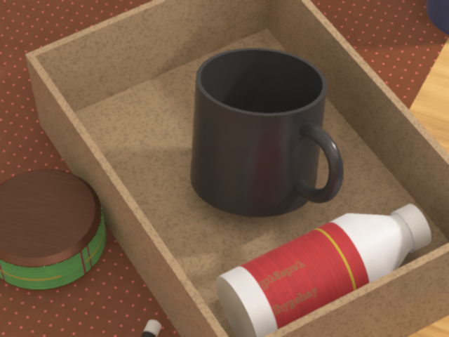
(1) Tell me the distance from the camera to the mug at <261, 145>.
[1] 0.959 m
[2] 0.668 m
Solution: [1] 0.959 m
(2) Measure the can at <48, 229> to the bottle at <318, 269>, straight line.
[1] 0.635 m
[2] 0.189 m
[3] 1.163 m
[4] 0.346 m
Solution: [2] 0.189 m
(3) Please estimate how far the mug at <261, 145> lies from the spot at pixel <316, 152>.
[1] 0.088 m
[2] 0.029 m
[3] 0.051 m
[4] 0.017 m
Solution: [3] 0.051 m
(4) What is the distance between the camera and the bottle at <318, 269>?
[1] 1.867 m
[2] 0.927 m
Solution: [2] 0.927 m
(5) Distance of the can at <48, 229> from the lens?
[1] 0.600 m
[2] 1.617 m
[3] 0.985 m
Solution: [3] 0.985 m
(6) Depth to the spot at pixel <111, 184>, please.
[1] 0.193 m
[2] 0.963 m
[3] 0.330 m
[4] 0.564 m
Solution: [2] 0.963 m
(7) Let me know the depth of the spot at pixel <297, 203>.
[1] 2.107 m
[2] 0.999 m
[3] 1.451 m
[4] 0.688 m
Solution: [2] 0.999 m
